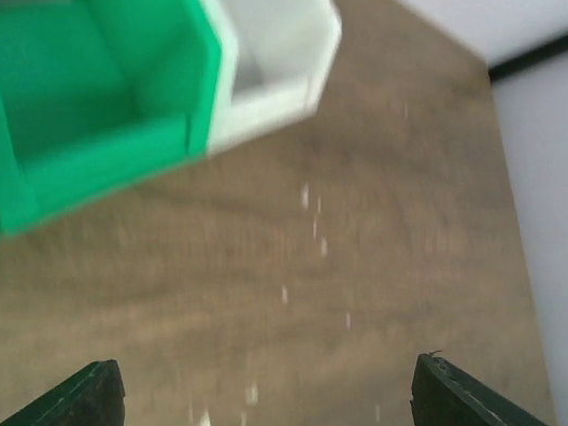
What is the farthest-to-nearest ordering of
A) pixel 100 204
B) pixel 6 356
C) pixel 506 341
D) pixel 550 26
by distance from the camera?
pixel 550 26
pixel 506 341
pixel 100 204
pixel 6 356

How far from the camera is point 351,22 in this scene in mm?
472

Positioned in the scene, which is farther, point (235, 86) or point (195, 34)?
point (235, 86)

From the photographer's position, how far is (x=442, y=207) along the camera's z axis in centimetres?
52.4

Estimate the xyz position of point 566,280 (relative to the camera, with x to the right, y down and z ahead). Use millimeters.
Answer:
(447, 107, 677)

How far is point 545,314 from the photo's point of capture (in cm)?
69.1

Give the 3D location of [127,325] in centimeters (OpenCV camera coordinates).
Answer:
(-8.8, 6.3, 23.1)

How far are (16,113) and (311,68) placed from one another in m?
0.20

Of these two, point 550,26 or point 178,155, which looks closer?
point 178,155

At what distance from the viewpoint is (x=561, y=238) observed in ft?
2.26

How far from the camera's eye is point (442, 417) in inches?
3.12

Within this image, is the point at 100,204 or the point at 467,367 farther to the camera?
the point at 467,367

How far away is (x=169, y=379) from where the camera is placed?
0.24 metres

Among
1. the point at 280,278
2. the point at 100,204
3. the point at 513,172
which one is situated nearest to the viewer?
the point at 100,204

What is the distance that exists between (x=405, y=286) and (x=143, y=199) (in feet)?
0.94

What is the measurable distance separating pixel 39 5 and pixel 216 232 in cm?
16.8

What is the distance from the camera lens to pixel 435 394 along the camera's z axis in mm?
82

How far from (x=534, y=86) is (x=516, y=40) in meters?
0.09

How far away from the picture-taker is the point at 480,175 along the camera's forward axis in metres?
0.63

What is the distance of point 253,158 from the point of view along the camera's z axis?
0.33m

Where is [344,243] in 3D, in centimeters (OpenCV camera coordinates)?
(5.4, 2.8, 38.0)

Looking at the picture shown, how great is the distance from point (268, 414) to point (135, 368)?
0.10m

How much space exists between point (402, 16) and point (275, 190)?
1.207ft
